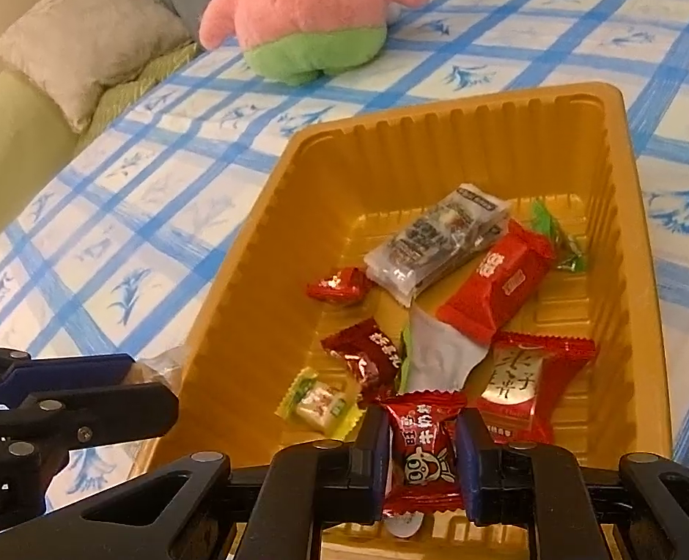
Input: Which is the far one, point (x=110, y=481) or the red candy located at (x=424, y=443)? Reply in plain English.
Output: Of point (x=110, y=481) and the red candy located at (x=424, y=443), the camera is farther from point (x=110, y=481).
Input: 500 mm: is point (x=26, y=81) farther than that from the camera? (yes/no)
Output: yes
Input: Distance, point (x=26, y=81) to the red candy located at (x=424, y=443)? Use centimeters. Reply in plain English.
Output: The Euclidean distance from point (x=26, y=81) to the red candy located at (x=424, y=443) measures 157.2 cm.
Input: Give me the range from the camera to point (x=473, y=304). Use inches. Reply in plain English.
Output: Point (x=473, y=304) lies at roughly 10.4 in from the camera.
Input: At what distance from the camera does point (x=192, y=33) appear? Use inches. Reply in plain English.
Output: The depth of point (x=192, y=33) is 53.9 in.
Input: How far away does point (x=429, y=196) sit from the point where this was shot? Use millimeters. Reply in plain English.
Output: Point (x=429, y=196) appears at a camera distance of 360 mm.
